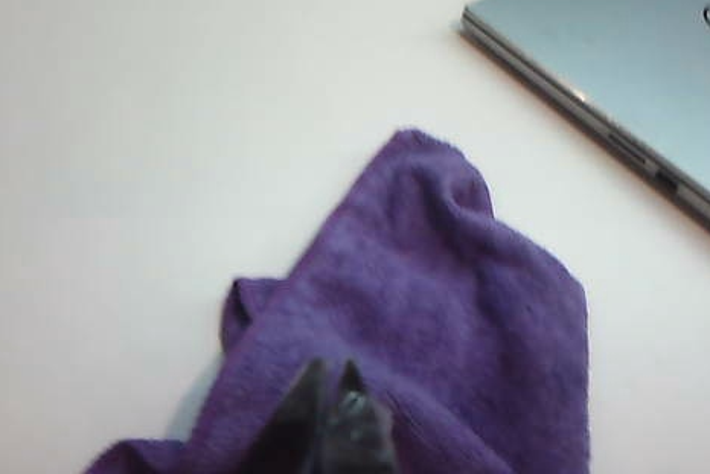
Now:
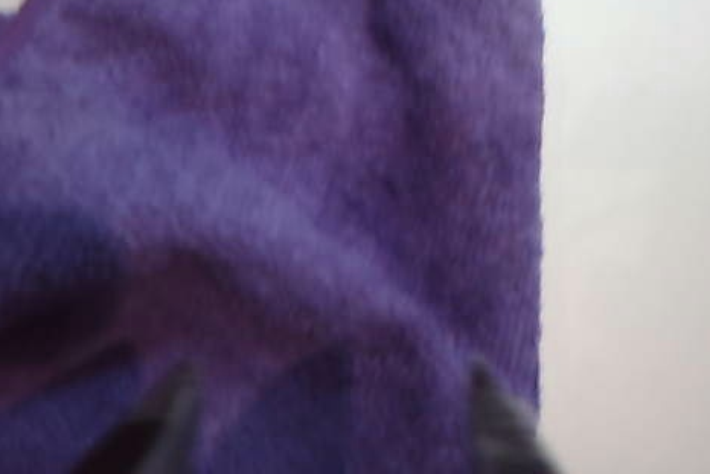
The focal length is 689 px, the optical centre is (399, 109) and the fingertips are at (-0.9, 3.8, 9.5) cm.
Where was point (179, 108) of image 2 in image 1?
[365, 341]
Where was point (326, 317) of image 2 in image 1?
[457, 464]
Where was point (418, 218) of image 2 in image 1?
[508, 425]
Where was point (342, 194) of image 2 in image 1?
[459, 406]
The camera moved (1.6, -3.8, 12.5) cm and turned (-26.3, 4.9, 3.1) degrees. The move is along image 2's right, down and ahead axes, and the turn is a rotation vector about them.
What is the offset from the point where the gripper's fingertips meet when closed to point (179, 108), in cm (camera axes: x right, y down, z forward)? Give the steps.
Same point in image 1: (365, 341)
Lens distortion: small
Without the rotation = (365, 341) rotated by (26.3, -4.9, -3.1) degrees = (311, 19)
Disparity in x = 311 − 179 = 132 px
Pixels from centre = 311 − 399 = -88 px
Depth = (focal length × move right − pixels from centre × move ahead) / disparity = (689 × 1.6 − (-88) × 12.5) / 132 = (1102.4 − (-1100)) / 132 = 2202.4 / 132 = 16.7 cm
Right of the camera = (x − centre x) × depth / focal length = (179 − 399) × 16.7 / 689 = -5.3 cm
Down from the camera = (y − centre y) × depth / focal length = (108 − 109) × 16.7 / 689 = 0.0 cm
From the fingertips = (right, down, depth) − fingertips = (-5.3, 0.0, 16.7) − (-0.9, 3.8, 9.5) = (-4.4, -3.8, 7.2) cm
Between the fingers? no
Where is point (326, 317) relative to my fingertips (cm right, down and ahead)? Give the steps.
Same point in image 1: (457, 464)
Lens distortion: small
Without the rotation = (457, 464) rotated by (26.3, -4.9, -3.1) degrees = (403, 118)
Disparity in y = 118 − 317 = -199 px
Pixels from centre = 118 − 109 = 9 px
Depth = (focal length × move down − pixels from centre × move ahead) / disparity = (689 × (-3.8) − 9 × 12.5) / (-199) = (-2618.2 − 112.5) / (-199) = -2730.7 / (-199) = 13.7 cm
Right of the camera = (x − centre x) × depth / focal length = (326 − 399) × 13.7 / 689 = -1.5 cm
Down from the camera = (y − centre y) × depth / focal length = (317 − 109) × 13.7 / 689 = 4.1 cm
From the fingertips = (right, down, depth) − fingertips = (-1.5, 4.1, 13.7) − (-0.9, 3.8, 9.5) = (-0.6, 0.3, 4.2) cm
Between the fingers? no
